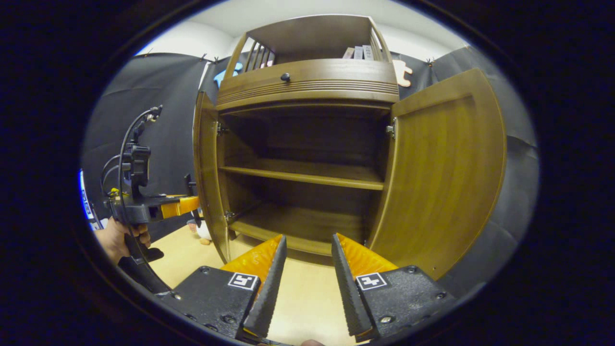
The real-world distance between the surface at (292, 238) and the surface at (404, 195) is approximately 17.2 in.
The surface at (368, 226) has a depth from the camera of 18.8 in.
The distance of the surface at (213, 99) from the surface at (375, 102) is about 42.7 in.
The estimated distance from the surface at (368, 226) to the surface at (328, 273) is 10.1 in.
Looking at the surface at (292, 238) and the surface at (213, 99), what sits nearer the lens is the surface at (292, 238).
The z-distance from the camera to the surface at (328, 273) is 18.7 in.
